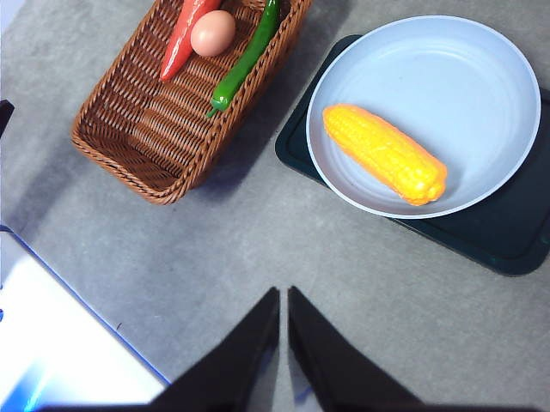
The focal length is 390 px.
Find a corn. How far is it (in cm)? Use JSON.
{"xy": [384, 152], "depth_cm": 33.1}
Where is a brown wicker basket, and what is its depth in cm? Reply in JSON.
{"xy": [129, 129], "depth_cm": 49.4}
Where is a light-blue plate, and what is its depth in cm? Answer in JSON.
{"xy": [481, 59], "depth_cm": 35.7}
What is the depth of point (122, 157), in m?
0.442
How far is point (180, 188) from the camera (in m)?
0.375
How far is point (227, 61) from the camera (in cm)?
47.5
